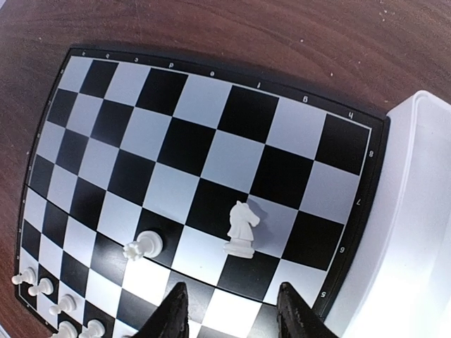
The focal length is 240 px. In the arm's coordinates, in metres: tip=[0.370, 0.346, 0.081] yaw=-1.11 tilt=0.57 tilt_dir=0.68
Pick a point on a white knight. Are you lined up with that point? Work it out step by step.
White knight: pixel (242, 226)
Spot straight below the gripper: (243, 266)
Error right in the picture ≈ 0.000 m
Error up in the picture ≈ 0.025 m
Picture right, in the arm's axes = (cos(yaw), sin(yaw)) = (cos(-1.11), sin(-1.11)) = (0.445, -0.896)
Picture up, in the arm's axes = (-sin(yaw), cos(yaw)) = (0.896, 0.445)
Move = error right * picture right + error up * picture up = 0.000 * (0.445, -0.896) + 0.025 * (0.896, 0.445) = (0.022, 0.011) m
Target = tip + move = (0.370, 0.346) + (0.022, 0.011) = (0.392, 0.357) m
Distance to move = sqrt(0.022^2 + 0.011^2) = 0.025 m
Lined up (within 0.02 m)? 0.025 >= 0.02, so no
